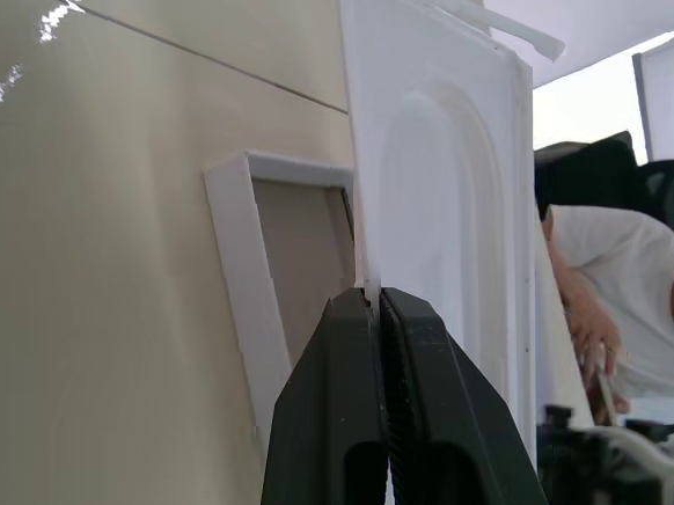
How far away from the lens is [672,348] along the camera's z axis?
2.895ft

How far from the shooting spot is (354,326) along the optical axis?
3.00 inches

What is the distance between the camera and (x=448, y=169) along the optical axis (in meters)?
0.154

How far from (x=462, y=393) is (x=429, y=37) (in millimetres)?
110

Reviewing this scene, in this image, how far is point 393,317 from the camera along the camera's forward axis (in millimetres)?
79

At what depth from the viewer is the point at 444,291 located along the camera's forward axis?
0.154 meters

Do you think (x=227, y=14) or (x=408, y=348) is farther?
(x=227, y=14)

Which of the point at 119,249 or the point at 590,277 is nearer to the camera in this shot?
the point at 119,249

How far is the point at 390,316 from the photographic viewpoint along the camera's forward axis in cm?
8.0

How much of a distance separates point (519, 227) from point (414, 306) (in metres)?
0.114

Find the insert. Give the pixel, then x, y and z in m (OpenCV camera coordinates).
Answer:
[446,190], at (0.037, -0.021, 0.154)

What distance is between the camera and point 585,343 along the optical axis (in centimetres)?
84.1

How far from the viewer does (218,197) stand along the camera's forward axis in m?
0.172

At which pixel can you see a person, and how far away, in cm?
[609,294], 90.4 cm

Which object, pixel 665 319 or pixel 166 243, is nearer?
pixel 166 243

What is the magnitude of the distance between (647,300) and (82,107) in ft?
3.377

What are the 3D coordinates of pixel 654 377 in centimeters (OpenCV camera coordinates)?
(62.1, 24.4, 88.4)

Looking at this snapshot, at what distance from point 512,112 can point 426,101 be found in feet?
0.170

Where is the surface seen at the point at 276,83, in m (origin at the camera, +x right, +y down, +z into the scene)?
(-0.030, -0.083, 0.227)
